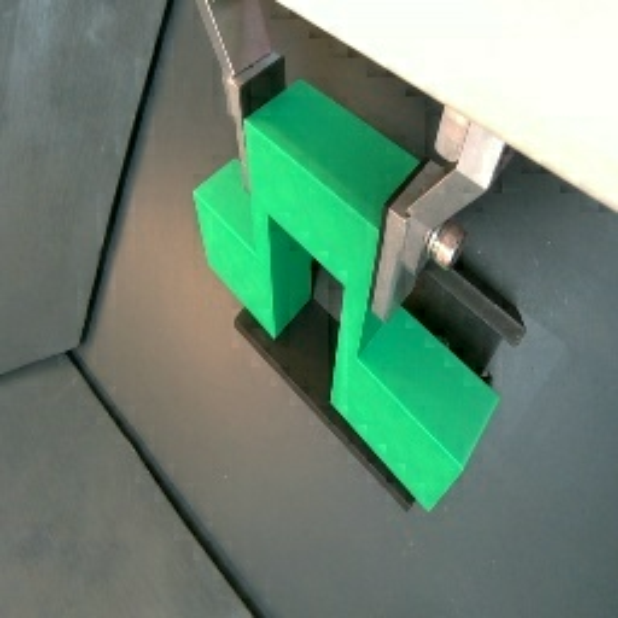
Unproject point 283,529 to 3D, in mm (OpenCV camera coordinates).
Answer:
(-13, 116, 262)

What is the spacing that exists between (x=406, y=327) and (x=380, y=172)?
0.193 ft

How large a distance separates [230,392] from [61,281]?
6.52 inches

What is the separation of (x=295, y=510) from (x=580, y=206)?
20.9 centimetres

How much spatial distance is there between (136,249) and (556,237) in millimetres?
283

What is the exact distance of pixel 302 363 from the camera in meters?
0.209

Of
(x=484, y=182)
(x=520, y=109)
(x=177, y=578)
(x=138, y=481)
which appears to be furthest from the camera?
(x=138, y=481)

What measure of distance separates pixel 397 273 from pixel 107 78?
254 millimetres

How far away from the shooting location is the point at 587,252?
17.1cm

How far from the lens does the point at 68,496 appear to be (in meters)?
0.299

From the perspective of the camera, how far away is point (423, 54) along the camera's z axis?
0.071 metres

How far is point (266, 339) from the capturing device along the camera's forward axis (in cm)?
21.4

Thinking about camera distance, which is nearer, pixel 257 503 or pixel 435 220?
pixel 435 220

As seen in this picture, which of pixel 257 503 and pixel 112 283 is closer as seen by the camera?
pixel 257 503

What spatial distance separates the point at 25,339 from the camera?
321 mm

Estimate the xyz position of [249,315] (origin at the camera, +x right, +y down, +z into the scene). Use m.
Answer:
(-0.031, 0.003, 0.220)

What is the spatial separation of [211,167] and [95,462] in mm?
207

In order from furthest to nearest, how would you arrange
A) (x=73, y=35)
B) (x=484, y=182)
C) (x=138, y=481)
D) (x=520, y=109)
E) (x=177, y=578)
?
(x=138, y=481) > (x=177, y=578) > (x=73, y=35) > (x=484, y=182) > (x=520, y=109)

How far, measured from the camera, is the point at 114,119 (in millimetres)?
276

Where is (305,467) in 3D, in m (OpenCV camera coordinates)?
(0.002, 0.079, 0.249)

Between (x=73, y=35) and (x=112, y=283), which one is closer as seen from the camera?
(x=73, y=35)

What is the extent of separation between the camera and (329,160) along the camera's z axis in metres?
0.129

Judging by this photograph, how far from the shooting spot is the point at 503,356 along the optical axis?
0.191 metres
